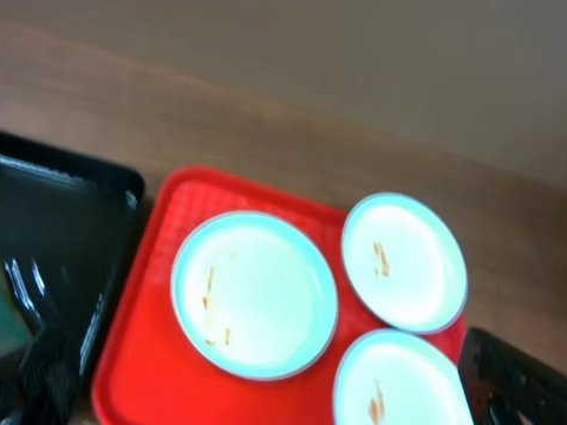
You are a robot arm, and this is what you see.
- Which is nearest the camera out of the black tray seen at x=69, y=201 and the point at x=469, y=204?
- The closer one is the black tray seen at x=69, y=201.
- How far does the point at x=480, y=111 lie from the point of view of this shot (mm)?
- I'd say 642mm.
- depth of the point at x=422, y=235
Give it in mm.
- It's about 544mm away.
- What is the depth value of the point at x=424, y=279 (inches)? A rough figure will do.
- It's about 20in away.
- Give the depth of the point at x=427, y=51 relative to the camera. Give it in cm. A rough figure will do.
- Around 55cm.
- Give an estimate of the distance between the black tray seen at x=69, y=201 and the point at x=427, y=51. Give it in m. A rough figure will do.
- Estimated: 0.51m.
